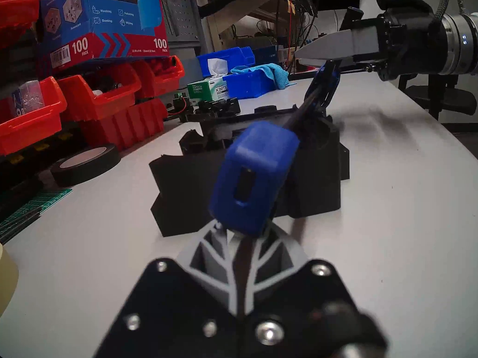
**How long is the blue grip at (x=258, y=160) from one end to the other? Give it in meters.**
0.049 m.

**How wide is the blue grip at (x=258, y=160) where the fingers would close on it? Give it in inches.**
1.0 in.

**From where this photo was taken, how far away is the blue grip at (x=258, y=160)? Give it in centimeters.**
8.6 cm.

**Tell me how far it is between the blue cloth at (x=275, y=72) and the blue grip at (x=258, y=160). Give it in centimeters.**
67.9 cm.

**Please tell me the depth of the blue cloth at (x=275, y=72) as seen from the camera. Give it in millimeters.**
695 mm.

